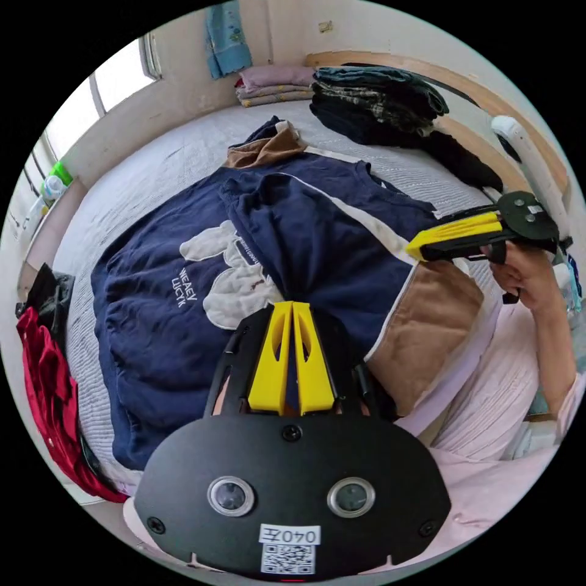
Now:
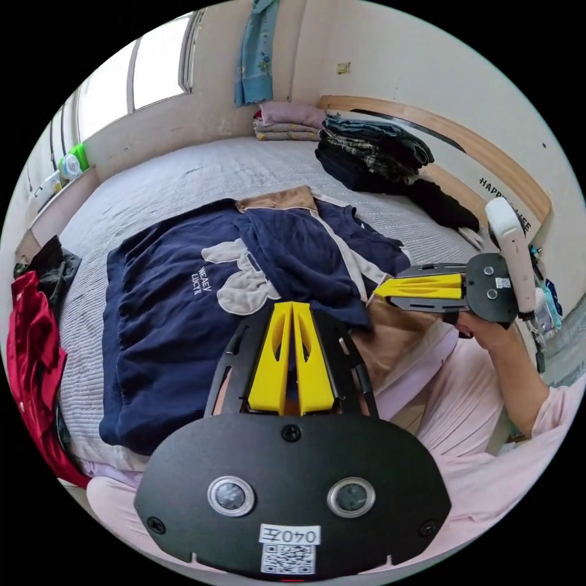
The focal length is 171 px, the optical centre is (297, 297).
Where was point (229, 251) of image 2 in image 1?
[212, 241]
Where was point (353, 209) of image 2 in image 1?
[367, 164]
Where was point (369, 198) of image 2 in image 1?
[383, 152]
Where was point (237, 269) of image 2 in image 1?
[225, 265]
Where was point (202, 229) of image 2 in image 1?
[183, 216]
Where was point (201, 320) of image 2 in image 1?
[189, 339]
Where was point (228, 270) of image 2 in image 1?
[214, 269]
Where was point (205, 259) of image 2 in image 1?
[185, 258]
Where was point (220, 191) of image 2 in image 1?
[203, 167]
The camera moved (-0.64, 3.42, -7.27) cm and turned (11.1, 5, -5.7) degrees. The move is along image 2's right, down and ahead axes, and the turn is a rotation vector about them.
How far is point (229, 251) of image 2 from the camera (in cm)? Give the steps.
Same point in image 1: (212, 241)
Lens distortion: too large to triangulate
Depth by eye ≈ 28.9 cm
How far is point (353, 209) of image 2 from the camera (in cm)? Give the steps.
Same point in image 1: (367, 164)
Lens distortion: too large to triangulate
Depth by eye ≈ 42.1 cm
